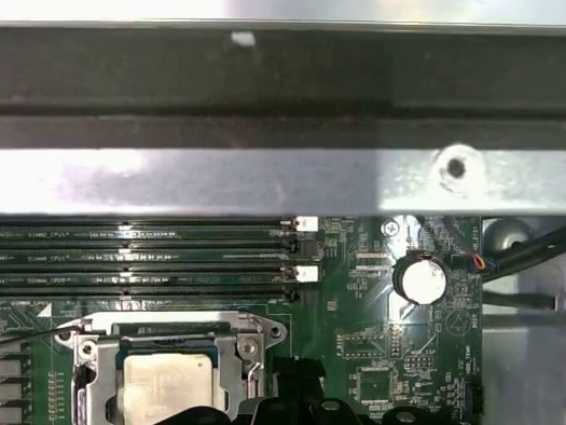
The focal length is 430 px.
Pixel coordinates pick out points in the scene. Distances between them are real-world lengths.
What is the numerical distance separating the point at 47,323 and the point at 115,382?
4.1 centimetres

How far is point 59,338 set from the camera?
18.6 cm

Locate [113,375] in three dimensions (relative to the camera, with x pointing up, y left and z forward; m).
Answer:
(-0.070, 0.073, 0.180)

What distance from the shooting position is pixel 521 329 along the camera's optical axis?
21.8cm

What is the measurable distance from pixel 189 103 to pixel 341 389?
0.184 metres

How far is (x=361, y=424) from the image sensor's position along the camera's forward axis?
10.5 centimetres

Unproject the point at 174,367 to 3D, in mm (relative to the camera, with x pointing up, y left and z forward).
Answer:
(-67, 47, 183)

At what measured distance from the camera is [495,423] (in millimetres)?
217

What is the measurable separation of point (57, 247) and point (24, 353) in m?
0.050

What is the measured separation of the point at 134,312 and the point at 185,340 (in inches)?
1.04

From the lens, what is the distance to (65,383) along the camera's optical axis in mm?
188

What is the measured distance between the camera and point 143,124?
0.043 meters

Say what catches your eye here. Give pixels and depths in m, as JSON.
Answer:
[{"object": "cpu", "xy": [166, 388], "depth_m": 0.183}, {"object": "case wall", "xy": [272, 180], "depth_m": 0.044}, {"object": "coin battery", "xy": [420, 276], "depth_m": 0.193}]

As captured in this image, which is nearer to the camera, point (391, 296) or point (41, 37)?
point (41, 37)

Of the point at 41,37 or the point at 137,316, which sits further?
the point at 137,316

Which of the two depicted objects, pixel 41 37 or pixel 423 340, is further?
pixel 423 340

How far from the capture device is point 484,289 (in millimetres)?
216

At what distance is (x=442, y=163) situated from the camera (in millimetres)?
45
